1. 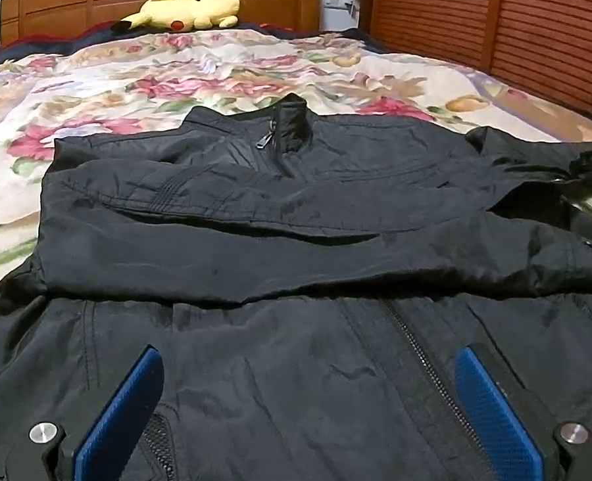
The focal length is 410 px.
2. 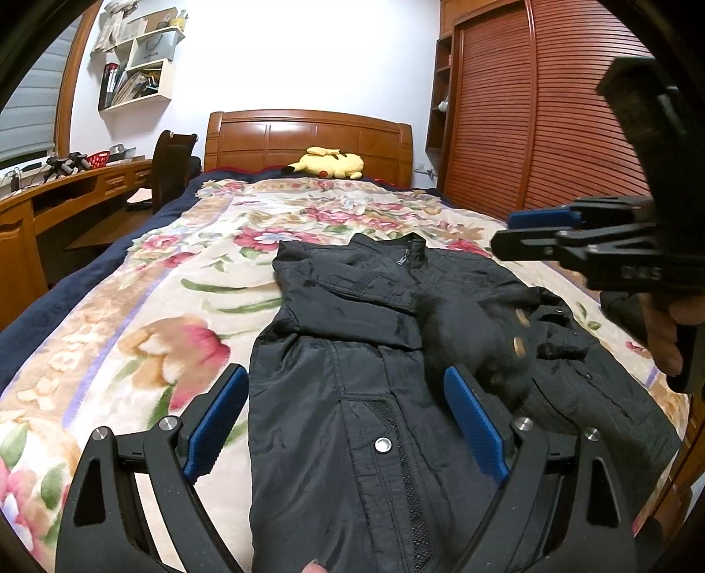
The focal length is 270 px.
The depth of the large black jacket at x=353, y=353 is 278 mm.
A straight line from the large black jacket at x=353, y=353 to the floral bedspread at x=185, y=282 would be 297 mm long.
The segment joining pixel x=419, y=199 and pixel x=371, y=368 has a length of 1257 mm.
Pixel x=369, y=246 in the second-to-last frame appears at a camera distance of 286 mm.
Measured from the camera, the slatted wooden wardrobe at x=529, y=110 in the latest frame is 766 mm away.
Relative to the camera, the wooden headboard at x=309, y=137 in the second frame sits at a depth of 1486 mm.
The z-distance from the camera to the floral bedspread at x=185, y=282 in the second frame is 386 mm.
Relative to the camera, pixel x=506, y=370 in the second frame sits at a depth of 203 mm.
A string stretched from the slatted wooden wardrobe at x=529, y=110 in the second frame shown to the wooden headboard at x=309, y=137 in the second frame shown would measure 1269 mm.
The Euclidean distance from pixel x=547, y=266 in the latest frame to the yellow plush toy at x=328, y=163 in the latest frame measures 1240 mm.
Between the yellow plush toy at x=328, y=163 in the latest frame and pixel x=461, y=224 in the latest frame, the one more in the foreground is pixel x=461, y=224 in the latest frame.
